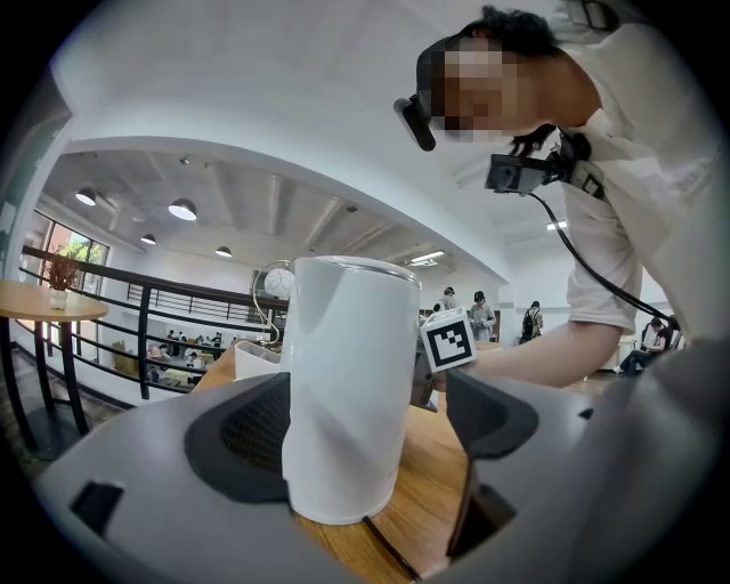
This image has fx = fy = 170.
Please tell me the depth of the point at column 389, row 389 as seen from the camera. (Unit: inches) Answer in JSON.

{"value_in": 4.9}

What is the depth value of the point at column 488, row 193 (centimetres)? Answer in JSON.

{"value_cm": 266.7}

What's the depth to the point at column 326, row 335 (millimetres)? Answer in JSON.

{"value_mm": 116}

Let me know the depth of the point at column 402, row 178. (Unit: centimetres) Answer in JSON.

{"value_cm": 197.8}

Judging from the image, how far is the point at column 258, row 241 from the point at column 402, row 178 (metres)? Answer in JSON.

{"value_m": 5.840}

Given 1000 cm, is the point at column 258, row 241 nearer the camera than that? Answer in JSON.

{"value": true}

